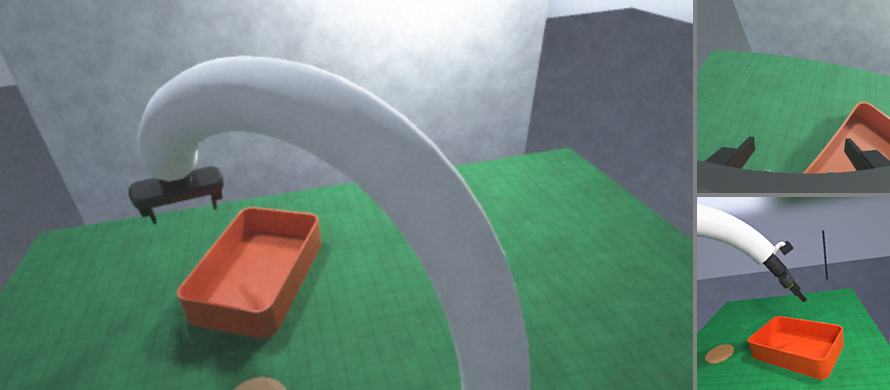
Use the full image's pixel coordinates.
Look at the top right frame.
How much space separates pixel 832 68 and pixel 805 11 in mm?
275

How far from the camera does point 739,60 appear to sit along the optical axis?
43.0cm

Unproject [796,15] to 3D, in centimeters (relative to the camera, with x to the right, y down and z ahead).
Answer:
(0.9, -31.5, 51.9)

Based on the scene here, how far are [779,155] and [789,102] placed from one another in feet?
0.405

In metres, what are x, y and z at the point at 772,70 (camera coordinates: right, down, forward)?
(-0.057, -0.071, 0.397)

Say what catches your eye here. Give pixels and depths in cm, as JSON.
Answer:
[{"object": "bin", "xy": [868, 137], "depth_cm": 28.5}]

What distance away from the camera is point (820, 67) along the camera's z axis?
0.389 m

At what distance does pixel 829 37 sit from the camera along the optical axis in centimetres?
56.9

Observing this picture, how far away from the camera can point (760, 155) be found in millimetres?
293

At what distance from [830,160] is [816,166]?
3.1 cm

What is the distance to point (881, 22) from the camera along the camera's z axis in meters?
0.424

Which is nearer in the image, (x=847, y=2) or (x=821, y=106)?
(x=821, y=106)

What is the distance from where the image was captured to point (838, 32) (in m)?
0.534

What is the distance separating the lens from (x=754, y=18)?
575mm

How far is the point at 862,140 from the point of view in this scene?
0.932ft

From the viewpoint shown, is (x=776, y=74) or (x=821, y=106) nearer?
(x=821, y=106)

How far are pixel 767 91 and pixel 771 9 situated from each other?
369 mm
